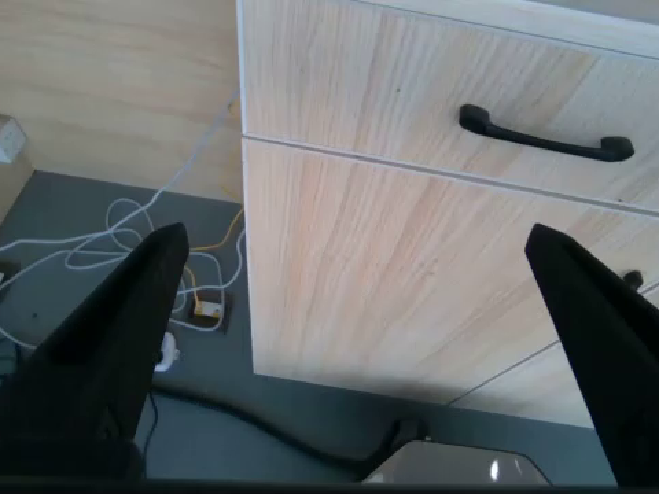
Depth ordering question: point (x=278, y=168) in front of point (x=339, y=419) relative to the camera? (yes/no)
Yes
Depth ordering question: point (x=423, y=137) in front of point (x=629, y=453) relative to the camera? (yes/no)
No
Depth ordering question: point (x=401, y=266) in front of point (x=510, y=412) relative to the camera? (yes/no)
Yes
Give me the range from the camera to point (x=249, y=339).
Roughly 39.7 inches
